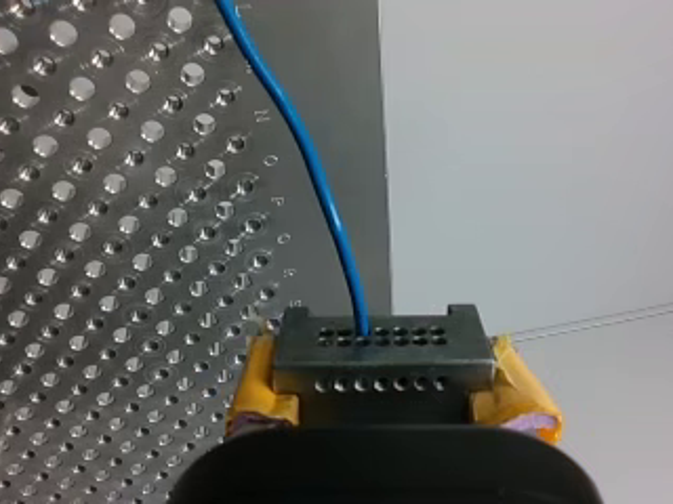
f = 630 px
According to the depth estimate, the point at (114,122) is 24.9 centimeters from the camera.
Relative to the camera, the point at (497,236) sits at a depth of 114.8 centimeters.
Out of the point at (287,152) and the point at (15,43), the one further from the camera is the point at (287,152).
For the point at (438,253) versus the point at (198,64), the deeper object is the point at (438,253).
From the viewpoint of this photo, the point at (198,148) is 26.0 centimeters away.
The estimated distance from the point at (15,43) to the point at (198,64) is 6.1 centimeters.
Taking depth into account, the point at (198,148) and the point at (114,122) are 3.2 centimeters apart.
